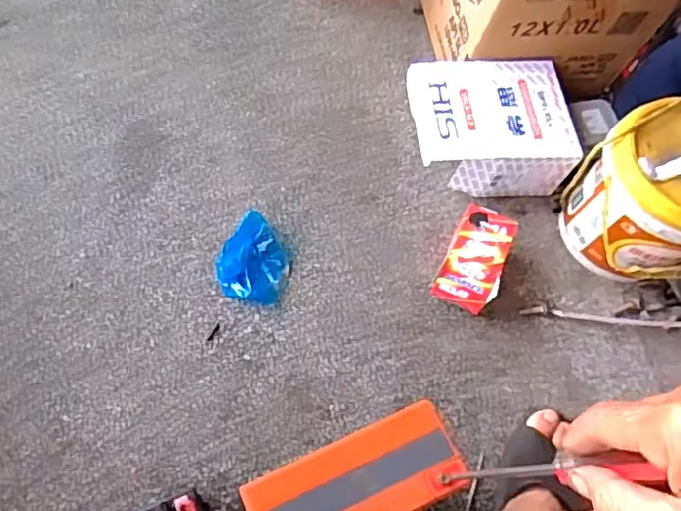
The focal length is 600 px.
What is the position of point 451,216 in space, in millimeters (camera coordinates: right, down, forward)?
(142, -51, 821)

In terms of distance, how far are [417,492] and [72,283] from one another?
0.46m

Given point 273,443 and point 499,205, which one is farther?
point 499,205

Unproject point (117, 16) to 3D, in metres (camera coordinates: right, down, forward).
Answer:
(-0.344, -0.367, 0.879)

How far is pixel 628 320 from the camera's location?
795 mm

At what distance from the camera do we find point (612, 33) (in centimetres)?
82.9

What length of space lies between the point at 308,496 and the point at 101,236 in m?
0.43

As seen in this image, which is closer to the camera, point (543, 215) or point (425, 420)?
point (425, 420)

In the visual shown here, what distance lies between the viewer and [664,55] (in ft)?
2.53

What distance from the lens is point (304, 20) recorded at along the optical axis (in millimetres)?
932

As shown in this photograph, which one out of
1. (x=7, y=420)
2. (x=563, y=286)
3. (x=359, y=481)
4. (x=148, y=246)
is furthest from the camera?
(x=563, y=286)

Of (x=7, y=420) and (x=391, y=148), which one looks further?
(x=391, y=148)

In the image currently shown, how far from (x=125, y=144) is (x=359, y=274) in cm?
36.2

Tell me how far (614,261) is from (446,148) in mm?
243

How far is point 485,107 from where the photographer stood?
0.79m

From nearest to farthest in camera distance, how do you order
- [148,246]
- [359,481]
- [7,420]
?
[359,481] → [7,420] → [148,246]

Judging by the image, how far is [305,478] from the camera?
1.601 feet

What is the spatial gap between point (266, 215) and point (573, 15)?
449 millimetres

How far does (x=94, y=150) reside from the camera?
0.77 meters

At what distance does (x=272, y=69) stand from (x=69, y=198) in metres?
0.35

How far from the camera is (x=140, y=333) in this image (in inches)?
26.70

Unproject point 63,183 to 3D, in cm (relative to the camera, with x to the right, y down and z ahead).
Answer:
(-36.6, -9.5, 74.5)

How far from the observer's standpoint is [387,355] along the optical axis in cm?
72.4
